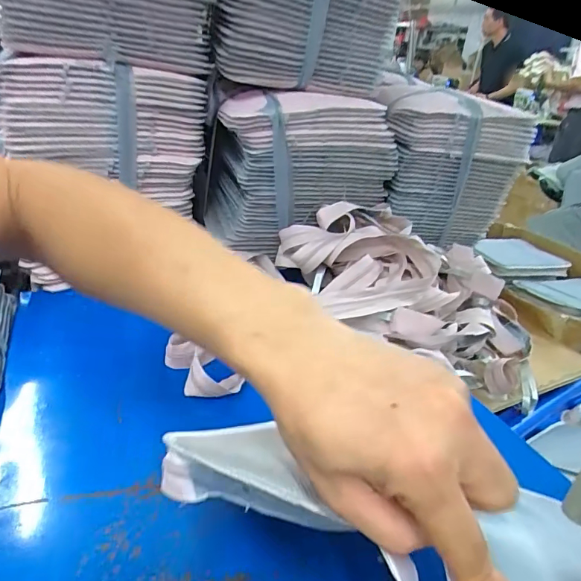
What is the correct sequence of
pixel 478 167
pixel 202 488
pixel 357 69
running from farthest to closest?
pixel 478 167
pixel 357 69
pixel 202 488

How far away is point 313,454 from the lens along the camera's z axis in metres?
0.201

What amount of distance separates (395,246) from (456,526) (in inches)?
22.26

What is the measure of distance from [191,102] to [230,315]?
558 millimetres

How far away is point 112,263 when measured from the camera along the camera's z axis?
0.262 meters

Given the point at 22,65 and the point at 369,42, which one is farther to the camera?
the point at 369,42

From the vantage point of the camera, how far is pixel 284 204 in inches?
30.44

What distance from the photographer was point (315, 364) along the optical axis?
208 mm

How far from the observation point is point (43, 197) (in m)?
0.277

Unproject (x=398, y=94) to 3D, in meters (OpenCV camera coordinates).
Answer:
(0.224, -0.408, 0.897)

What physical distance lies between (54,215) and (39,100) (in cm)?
47.3

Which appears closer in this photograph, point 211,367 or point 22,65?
point 211,367

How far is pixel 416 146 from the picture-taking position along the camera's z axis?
2.686 ft

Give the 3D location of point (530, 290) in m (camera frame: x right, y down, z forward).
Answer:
(0.691, -0.001, 1.237)

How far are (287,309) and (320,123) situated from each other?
578 millimetres

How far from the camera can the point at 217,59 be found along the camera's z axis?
69.3cm

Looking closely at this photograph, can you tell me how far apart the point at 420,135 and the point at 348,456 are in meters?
0.756

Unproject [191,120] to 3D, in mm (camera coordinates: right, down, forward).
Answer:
(-159, -272, 687)

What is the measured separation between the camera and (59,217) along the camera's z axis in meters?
0.272

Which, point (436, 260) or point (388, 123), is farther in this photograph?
point (388, 123)

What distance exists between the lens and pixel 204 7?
61.6 cm

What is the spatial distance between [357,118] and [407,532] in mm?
709

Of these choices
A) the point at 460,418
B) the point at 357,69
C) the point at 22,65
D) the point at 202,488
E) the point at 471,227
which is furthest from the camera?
the point at 471,227
